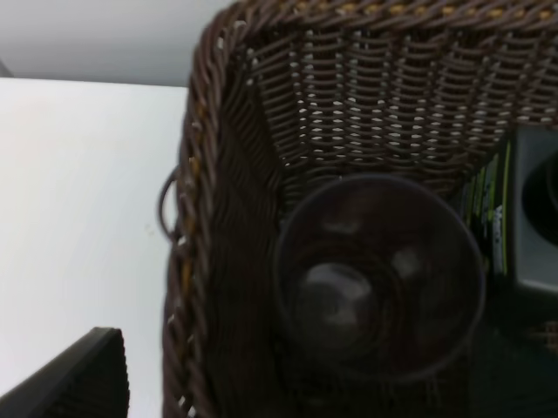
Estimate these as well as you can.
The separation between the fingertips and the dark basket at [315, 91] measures 16 cm.
